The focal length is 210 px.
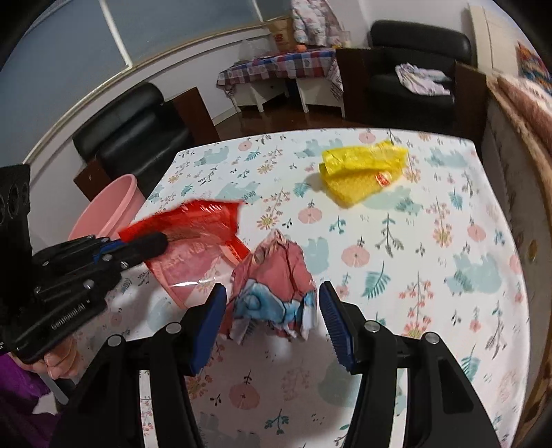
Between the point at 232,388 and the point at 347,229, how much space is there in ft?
0.528

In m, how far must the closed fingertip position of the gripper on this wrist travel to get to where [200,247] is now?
0.070

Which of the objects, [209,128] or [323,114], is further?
[323,114]

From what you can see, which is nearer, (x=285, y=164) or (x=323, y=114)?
(x=285, y=164)

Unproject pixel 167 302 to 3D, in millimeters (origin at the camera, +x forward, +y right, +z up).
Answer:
(184, -106, -69)

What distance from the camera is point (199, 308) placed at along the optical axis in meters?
0.091

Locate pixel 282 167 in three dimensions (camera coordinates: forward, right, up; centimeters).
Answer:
(26.3, 1.0, 8.4)

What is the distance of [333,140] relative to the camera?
0.264 metres

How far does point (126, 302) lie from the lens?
0.644ft

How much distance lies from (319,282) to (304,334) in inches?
2.08

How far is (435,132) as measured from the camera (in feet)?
2.731

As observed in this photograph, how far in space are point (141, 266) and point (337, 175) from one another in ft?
0.820

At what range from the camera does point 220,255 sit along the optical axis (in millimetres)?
168

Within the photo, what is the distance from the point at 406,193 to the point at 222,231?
0.182 metres

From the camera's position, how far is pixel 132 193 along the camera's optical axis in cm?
29.3

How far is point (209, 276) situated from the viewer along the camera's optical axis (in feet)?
0.542

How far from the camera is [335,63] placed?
0.971 metres

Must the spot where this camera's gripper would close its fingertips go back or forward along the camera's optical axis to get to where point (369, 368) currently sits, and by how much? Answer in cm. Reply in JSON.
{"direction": "back", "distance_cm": 7.6}

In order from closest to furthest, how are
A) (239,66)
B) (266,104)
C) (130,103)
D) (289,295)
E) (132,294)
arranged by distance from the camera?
(289,295) < (132,294) < (130,103) < (239,66) < (266,104)

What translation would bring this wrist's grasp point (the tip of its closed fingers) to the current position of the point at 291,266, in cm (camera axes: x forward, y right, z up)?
(0.7, 1.0, 1.5)

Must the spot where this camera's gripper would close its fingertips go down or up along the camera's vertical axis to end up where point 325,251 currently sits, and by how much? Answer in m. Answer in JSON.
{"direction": "up", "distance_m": 0.021}

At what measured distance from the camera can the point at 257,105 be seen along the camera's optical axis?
1799 millimetres

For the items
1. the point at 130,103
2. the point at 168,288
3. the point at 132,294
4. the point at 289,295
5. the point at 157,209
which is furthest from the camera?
the point at 130,103

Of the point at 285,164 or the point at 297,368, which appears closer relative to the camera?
the point at 297,368

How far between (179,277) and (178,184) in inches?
8.56

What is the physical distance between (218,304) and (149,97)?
1816mm

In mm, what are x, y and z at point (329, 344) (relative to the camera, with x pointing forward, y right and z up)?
(127, 37, -76)
